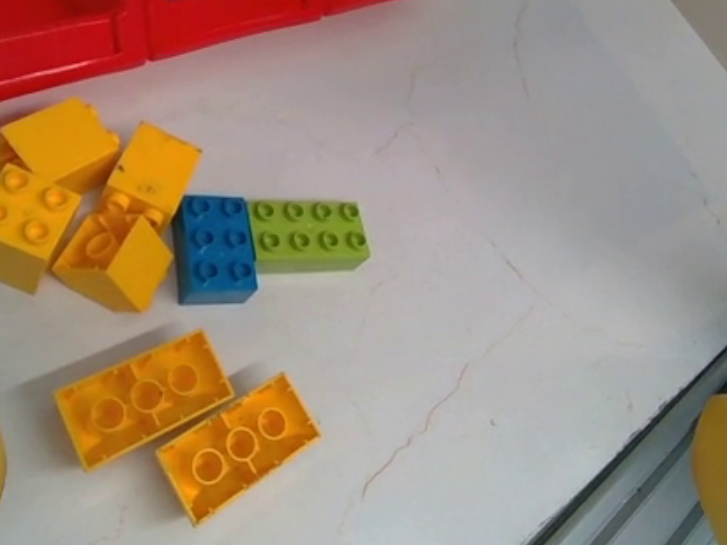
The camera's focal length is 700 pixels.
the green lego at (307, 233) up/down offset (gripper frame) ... 4.0 inches down
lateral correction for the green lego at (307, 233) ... left
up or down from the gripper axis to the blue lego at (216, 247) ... down
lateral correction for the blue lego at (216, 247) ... left
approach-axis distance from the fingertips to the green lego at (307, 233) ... 9.0 inches
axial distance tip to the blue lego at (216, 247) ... 7.9 inches
